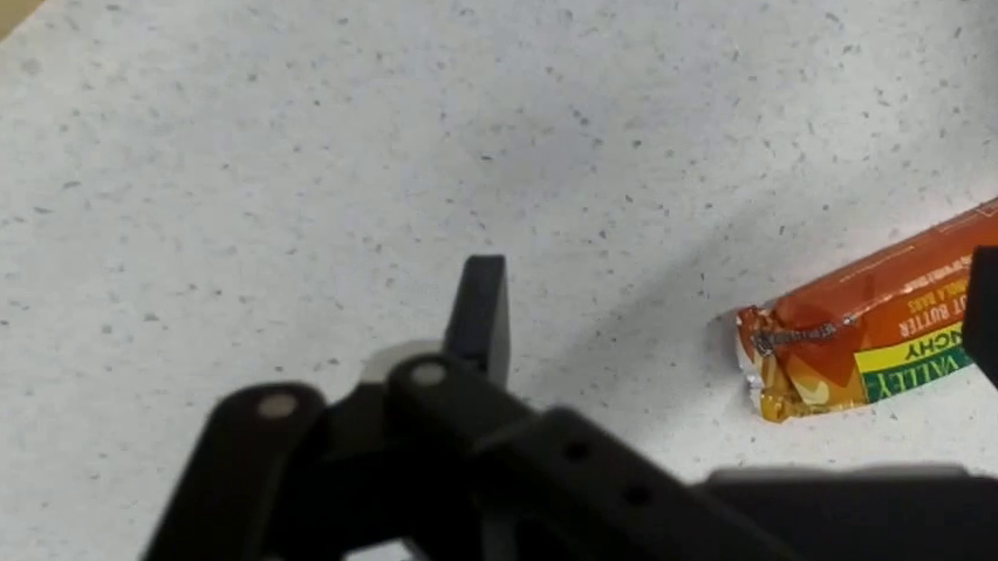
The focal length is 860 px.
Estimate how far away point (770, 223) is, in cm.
26.6
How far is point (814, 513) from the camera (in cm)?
8.8
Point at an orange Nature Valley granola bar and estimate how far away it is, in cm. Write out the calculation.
Location: (903, 299)
Edge pixels: (909, 238), (957, 369)
Span in pixels = sqrt((957 - 909)^2 + (369 - 238)^2) = 140 px
True span: about 4.5 cm
Depth = focal length * true span / span in pixels = 860 * 4.5 / 140 = 27.6 cm
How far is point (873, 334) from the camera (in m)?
0.263
